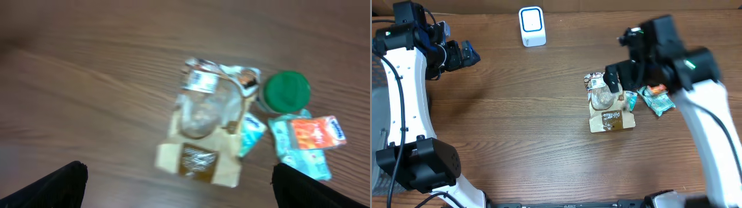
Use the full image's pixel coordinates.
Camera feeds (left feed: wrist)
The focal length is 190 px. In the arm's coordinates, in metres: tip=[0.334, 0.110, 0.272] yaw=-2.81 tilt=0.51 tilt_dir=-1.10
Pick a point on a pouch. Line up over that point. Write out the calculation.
Pouch: at (202, 136)
Spot straight below the gripper: (194, 132)
Offset right in the image: about 0.014 m
Offset up in the image: about -0.006 m
Image right, in the arm's axes = (cos(yaw), sin(yaw)) = (cos(-2.81), sin(-2.81)) = (-0.946, -0.326)
Image up, in the arm's axes = (-sin(yaw), cos(yaw)) = (0.326, -0.946)
Move = offset right * image right + offset up * image up = 0.014 * (-0.946, -0.326) + (-0.006) * (0.326, -0.946) = (-0.015, 0.001) m
New position = tip + move = (0.334, 0.110) + (-0.015, 0.001) = (0.319, 0.111) m
Length of the move = sqrt((-0.015)^2 + 0.001^2) = 0.015 m
Lined up before the move (within 0.02 m)? 0.015 < 0.02, so yes
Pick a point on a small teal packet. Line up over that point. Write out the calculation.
Small teal packet: at (249, 134)
Spot straight below the gripper: (194, 132)
Offset right in the image: about 0.099 m
Offset up in the image: about -0.002 m
Image right, in the arm's axes = (cos(yaw), sin(yaw)) = (cos(-2.81), sin(-2.81)) = (-0.946, -0.326)
Image up, in the arm's axes = (-sin(yaw), cos(yaw)) = (0.326, -0.946)
Move = offset right * image right + offset up * image up = 0.099 * (-0.946, -0.326) + (-0.002) * (0.326, -0.946) = (-0.094, -0.030) m
New position = tip + move = (0.334, 0.110) + (-0.094, -0.030) = (0.240, 0.080) m
Length of the move = sqrt((-0.094)^2 + (-0.030)^2) = 0.099 m
Lined up before the move (within 0.02 m)? 0.099 >= 0.02, so no
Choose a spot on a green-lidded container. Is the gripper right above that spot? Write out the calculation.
Green-lidded container: at (287, 91)
Spot straight below the gripper: (194, 132)
Offset right in the image: about 0.141 m
Offset up in the image: about 0.068 m
Image right, in the arm's axes = (cos(yaw), sin(yaw)) = (cos(-2.81), sin(-2.81)) = (-0.946, -0.326)
Image up, in the arm's axes = (-sin(yaw), cos(yaw)) = (0.326, -0.946)
Move = offset right * image right + offset up * image up = 0.141 * (-0.946, -0.326) + 0.068 * (0.326, -0.946) = (-0.111, -0.110) m
New position = tip + move = (0.334, 0.110) + (-0.111, -0.110) = (0.223, 0.000) m
Length of the move = sqrt((-0.111)^2 + (-0.110)^2) = 0.156 m
Lined up (within 0.02 m)? 0.156 >= 0.02, so no
